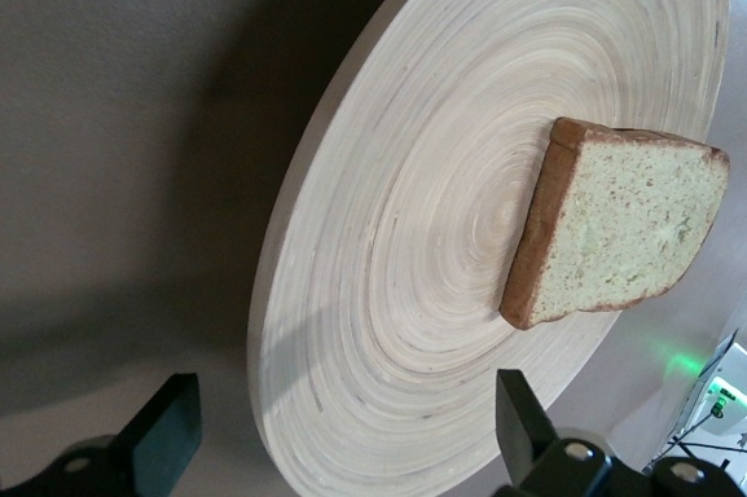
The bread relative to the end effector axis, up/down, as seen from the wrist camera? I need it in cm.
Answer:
Just 4.8 cm up.
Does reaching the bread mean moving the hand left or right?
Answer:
Right!
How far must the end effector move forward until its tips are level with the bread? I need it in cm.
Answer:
Approx. 11.1 cm.
